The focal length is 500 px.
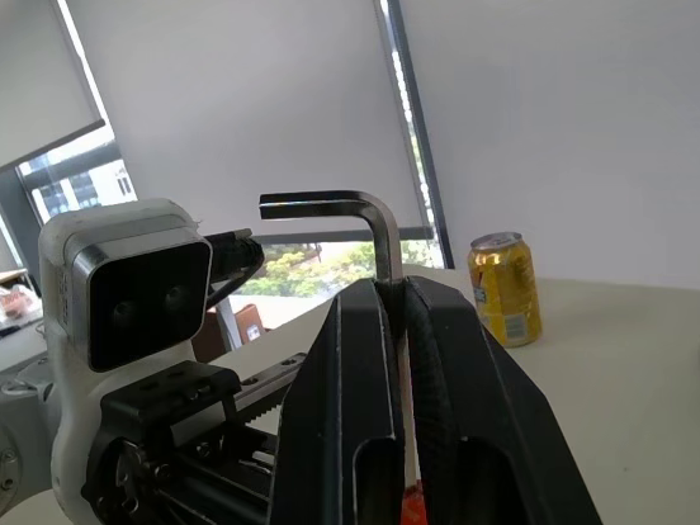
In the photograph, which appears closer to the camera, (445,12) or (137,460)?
(137,460)

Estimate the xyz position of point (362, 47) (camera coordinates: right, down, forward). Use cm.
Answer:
(2.2, -39.1, 91.8)

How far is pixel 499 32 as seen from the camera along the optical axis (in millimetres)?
767

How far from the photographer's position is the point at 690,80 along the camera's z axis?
2.052 ft

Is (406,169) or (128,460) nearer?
(128,460)

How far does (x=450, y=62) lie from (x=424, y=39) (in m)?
0.064

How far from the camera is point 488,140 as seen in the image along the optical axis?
0.864 m

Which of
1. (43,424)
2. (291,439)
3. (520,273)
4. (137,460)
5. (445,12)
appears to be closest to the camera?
(291,439)

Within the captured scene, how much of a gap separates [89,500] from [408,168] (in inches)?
34.89

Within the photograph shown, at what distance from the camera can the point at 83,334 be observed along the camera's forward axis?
14.1cm

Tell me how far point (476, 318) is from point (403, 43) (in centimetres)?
89.9

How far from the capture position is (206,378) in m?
0.161

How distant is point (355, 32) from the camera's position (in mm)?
907

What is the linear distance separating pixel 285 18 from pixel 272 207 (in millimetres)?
986

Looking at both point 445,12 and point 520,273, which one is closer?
point 520,273

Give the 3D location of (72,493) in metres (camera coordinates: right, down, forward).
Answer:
(-0.089, 0.074, 0.153)

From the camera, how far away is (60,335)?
0.149 meters

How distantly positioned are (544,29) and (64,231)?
2.454 ft

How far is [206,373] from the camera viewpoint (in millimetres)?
165

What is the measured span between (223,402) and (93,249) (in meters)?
0.062

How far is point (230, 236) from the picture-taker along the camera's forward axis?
19.8cm

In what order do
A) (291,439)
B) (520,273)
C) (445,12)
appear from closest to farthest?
(291,439), (520,273), (445,12)

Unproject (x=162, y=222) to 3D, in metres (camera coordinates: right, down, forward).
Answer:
(-0.058, -0.012, 0.154)
